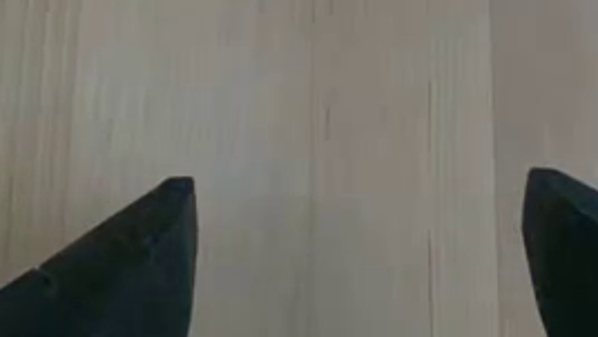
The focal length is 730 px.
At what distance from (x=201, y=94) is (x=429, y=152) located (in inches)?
2.02

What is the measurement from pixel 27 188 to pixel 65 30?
0.091ft

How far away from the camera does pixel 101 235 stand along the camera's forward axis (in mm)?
86

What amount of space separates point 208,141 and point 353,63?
0.036m

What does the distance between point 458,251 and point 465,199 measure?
0.011m

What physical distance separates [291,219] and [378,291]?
0.023 m

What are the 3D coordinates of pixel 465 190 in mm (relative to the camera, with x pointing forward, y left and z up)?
(158, -35, -4)

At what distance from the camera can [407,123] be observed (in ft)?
0.503

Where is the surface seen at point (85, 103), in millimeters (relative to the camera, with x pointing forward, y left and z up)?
(124, 37, 11)

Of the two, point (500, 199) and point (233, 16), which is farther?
point (500, 199)

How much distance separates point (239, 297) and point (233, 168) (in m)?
0.023

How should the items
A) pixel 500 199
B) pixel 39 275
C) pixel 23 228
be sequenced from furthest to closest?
pixel 500 199, pixel 23 228, pixel 39 275

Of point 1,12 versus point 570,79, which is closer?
point 1,12

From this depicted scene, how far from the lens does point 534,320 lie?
6.39 inches

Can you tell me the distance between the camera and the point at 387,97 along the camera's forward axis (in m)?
0.152

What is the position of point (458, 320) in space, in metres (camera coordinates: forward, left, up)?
(0.153, -0.032, -0.030)

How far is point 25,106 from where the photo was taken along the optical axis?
4.70 inches

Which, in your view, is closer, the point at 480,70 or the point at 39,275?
the point at 39,275

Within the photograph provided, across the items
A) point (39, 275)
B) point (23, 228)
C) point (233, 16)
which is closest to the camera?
point (39, 275)

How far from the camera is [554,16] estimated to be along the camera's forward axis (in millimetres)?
176

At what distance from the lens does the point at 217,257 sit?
13.2 centimetres

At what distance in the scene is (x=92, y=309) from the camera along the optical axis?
0.068 m

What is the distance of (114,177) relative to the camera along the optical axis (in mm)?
125
